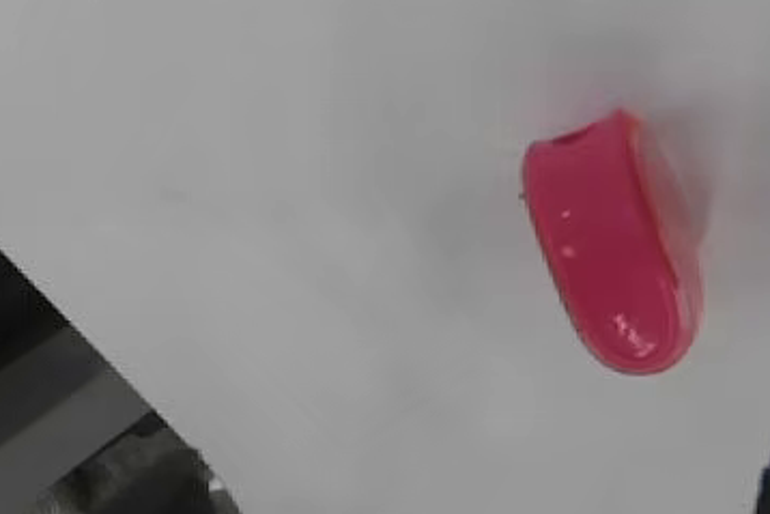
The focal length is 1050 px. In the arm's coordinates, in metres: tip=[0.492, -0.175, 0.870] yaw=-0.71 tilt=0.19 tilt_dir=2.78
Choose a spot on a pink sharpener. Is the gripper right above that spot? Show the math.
Pink sharpener: at (609, 218)
Where the gripper would land: (527, 267)
Offset right in the picture ≈ 0.013 m
Offset up in the picture ≈ 0.010 m
Picture right, in the arm's axes = (cos(yaw), sin(yaw)) = (cos(-0.71), sin(-0.71)) = (0.758, -0.652)
Picture up, in the arm's axes = (-sin(yaw), cos(yaw)) = (0.652, 0.758)
Move = offset right × picture right + offset up × picture up = 0.013 × (0.758, -0.652) + 0.010 × (0.652, 0.758) = (0.016, -0.001) m
Goal = tip + move = (0.492, -0.175) + (0.016, -0.001) = (0.508, -0.176) m
Distance to move = √(0.016² + (-0.001)²) = 0.016 m
Lined up (within 0.02 m)? 0.016 < 0.02, so yes
